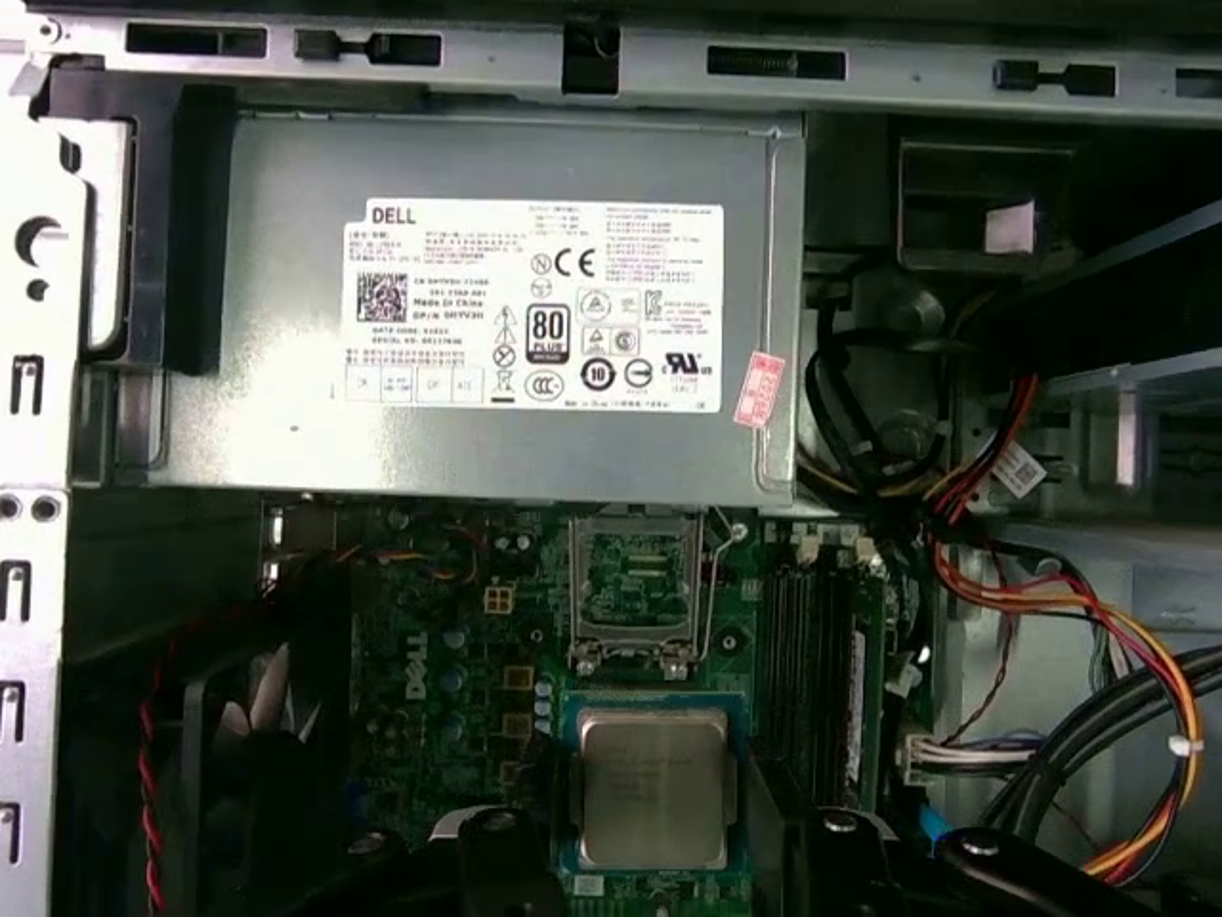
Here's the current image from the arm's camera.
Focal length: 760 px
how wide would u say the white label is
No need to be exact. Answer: About 4 cm.
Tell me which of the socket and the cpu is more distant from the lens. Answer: The socket.
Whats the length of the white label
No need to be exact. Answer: About 8 cm.
